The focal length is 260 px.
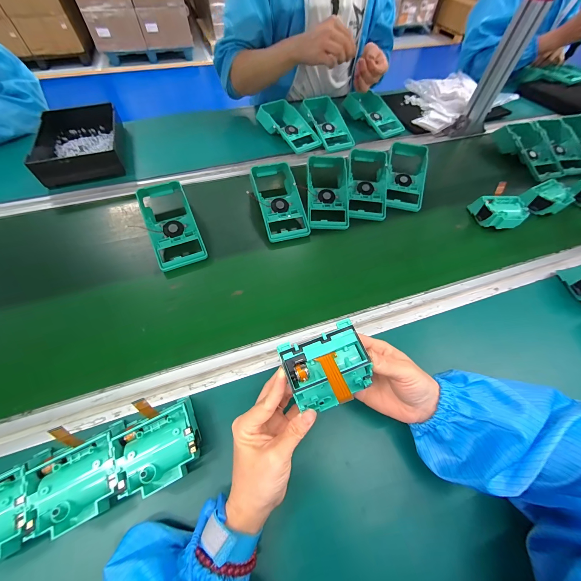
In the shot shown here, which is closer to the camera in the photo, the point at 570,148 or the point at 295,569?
the point at 295,569

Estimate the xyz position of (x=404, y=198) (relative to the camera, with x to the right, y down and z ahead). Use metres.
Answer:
(0.237, -0.191, 0.531)

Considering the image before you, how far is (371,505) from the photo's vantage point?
0.284 m

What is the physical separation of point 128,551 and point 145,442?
0.082m

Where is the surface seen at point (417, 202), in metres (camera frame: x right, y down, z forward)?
(0.260, -0.181, 0.525)

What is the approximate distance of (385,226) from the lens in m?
0.532

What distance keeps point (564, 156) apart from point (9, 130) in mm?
1373

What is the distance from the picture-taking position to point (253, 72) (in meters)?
0.665

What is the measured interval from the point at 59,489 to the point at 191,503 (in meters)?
0.123

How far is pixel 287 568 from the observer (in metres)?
0.250

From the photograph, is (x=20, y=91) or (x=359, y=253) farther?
(x=20, y=91)

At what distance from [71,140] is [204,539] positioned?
85.4 centimetres

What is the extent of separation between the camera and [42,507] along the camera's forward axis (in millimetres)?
232

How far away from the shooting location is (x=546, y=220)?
0.528 meters

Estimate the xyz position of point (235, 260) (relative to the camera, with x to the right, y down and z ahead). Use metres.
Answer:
(-0.101, -0.055, 0.468)

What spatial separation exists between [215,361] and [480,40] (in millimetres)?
1345

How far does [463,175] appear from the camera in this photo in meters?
0.762

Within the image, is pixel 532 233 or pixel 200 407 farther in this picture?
pixel 532 233

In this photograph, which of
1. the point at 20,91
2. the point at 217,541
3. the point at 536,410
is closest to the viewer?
the point at 217,541

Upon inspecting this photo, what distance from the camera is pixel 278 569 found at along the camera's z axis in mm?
248

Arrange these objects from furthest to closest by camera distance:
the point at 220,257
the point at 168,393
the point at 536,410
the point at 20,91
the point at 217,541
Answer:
the point at 20,91 > the point at 220,257 > the point at 168,393 > the point at 536,410 > the point at 217,541

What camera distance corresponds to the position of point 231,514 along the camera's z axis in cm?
21.5

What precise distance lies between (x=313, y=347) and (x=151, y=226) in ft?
1.237
